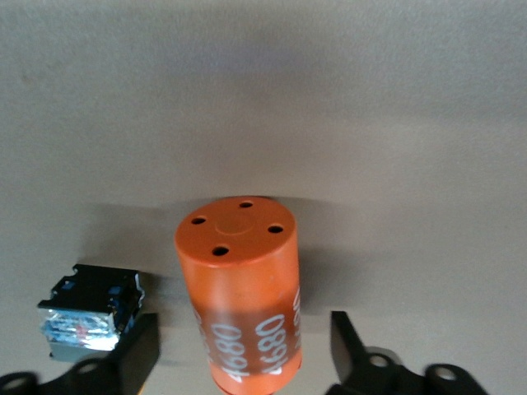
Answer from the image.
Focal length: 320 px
gap fingertips the orange cylinder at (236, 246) (m) = 0.072
